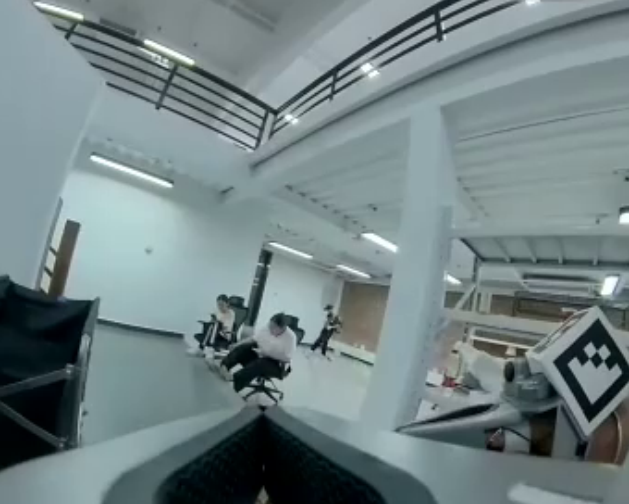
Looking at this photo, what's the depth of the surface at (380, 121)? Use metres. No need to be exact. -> roughly 1.98 metres
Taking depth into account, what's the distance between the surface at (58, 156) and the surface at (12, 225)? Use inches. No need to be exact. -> roughly 17 inches
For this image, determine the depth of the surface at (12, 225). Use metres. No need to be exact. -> roughly 0.88 metres
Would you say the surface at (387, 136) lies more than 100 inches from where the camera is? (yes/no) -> no
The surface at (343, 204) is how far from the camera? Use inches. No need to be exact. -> roughly 166 inches
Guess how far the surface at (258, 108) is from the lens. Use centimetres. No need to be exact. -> roughly 392 centimetres
